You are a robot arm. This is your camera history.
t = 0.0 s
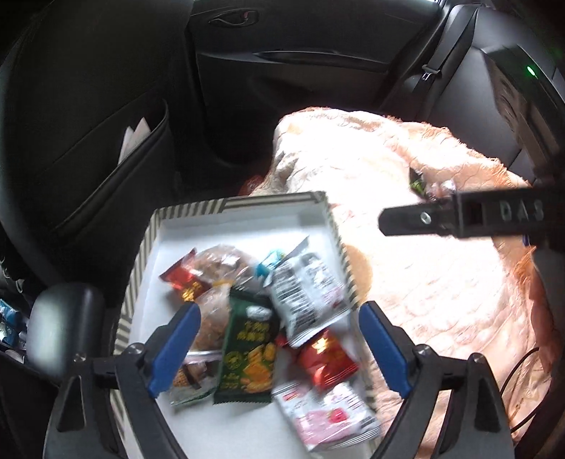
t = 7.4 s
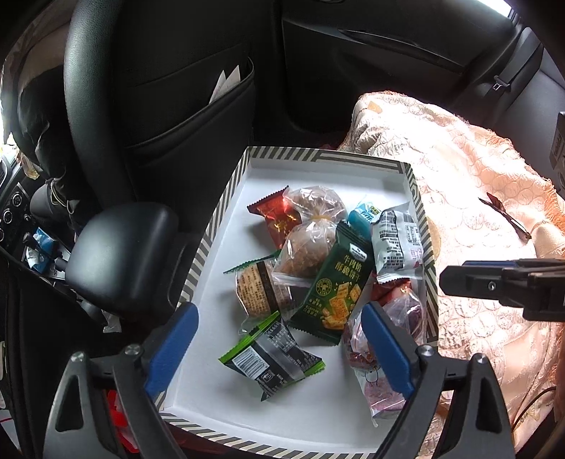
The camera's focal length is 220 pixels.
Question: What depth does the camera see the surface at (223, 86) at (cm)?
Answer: 30.0

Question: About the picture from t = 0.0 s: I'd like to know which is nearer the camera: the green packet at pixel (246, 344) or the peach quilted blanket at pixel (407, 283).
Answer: green packet

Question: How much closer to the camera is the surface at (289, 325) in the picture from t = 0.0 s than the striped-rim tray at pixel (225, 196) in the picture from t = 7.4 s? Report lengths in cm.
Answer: 8.4

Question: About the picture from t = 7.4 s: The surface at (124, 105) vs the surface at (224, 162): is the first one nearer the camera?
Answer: yes

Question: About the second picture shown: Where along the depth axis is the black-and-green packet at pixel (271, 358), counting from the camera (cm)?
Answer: 14.3

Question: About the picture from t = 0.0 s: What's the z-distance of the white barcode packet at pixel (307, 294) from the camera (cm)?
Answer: 16.6

